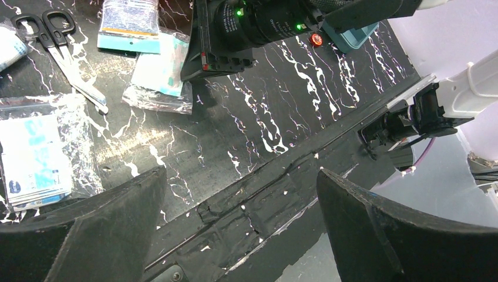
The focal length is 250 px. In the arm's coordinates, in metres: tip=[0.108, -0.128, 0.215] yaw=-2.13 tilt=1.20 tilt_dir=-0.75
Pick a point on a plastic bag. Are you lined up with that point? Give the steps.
Plastic bag: at (32, 111)
Spot straight below the gripper: (170, 195)
Error right in the image ≈ -0.160 m
Error up in the image ≈ 0.085 m
Image right, in the arm's axes = (cos(yaw), sin(yaw)) = (cos(-2.13), sin(-2.13)) = (-0.531, -0.848)
Image up, in the arm's axes = (-sin(yaw), cos(yaw)) = (0.848, -0.531)
Move = error right × image right + error up × image up = -0.160 × (-0.531, -0.848) + 0.085 × (0.848, -0.531) = (0.157, 0.091) m
New position = tip + move = (0.108, -0.128) + (0.157, 0.091) = (0.265, -0.037) m
Length of the move = √(0.157² + 0.091²) = 0.181 m
Lined up (within 0.02 m)? 0.181 ≥ 0.02, so no
